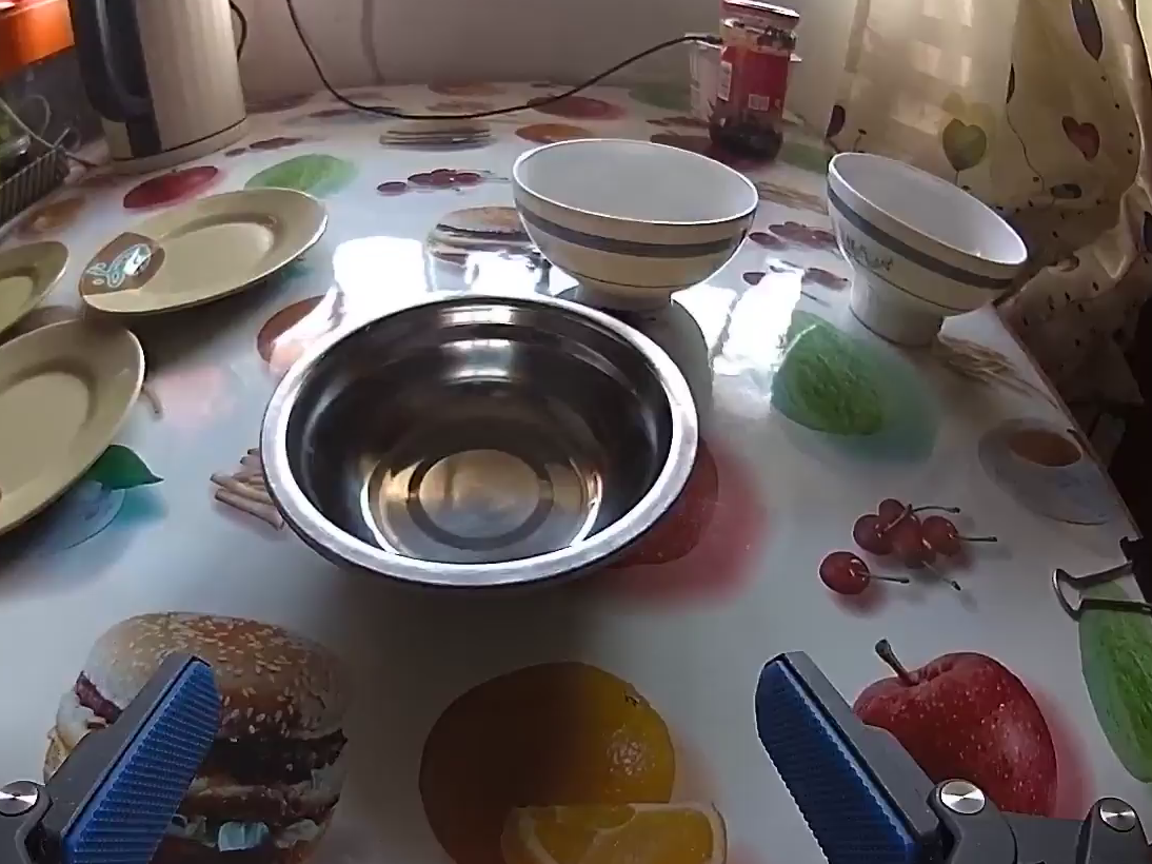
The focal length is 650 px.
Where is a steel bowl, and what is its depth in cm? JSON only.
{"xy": [457, 437], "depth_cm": 23.1}
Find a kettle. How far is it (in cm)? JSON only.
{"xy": [146, 0], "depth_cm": 38.1}
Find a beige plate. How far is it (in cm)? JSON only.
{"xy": [211, 248], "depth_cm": 34.0}
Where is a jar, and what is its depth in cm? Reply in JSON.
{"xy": [760, 34], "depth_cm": 38.5}
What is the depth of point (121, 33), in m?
0.391
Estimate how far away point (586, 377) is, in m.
0.220
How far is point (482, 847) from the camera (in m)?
0.137
